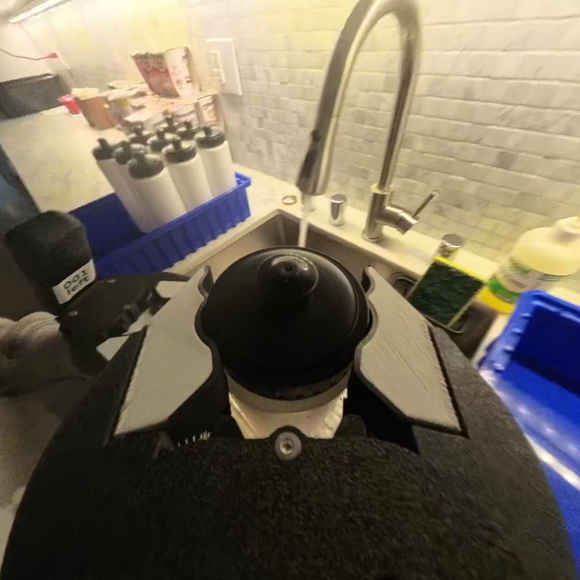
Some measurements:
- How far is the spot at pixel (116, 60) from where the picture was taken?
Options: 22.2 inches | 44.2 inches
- 44.2 inches
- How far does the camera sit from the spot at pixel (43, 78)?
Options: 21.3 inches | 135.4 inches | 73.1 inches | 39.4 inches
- 73.1 inches
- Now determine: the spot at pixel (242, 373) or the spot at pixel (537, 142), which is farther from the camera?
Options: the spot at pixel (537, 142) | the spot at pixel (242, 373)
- the spot at pixel (537, 142)
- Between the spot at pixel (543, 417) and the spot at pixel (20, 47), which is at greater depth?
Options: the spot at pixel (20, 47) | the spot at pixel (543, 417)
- the spot at pixel (20, 47)
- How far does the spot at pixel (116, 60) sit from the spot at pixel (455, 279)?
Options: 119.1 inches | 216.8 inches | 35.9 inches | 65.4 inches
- 65.4 inches
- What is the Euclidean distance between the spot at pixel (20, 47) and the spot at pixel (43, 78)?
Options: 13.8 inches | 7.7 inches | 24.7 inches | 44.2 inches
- 13.8 inches
